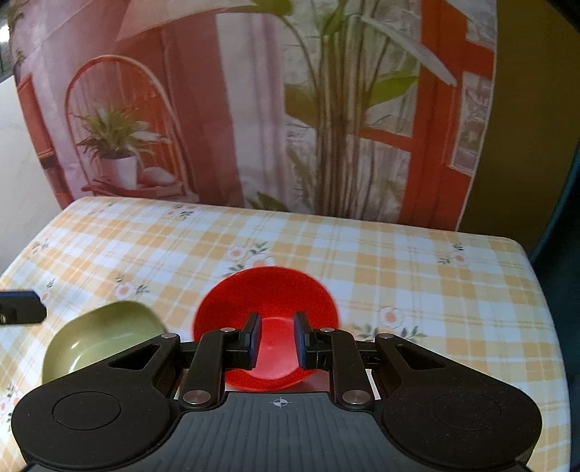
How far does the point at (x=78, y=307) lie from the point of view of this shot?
approximately 29.5 cm
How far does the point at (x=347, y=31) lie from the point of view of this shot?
approximately 25.7 cm
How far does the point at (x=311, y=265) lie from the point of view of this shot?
approximately 32.7 cm
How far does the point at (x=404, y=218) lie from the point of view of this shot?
approximately 40.8 cm
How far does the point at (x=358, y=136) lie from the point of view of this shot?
approximately 36.1 cm
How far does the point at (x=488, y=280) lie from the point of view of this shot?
approximately 27.4 cm
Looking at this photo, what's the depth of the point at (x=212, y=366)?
approximately 7.2 cm
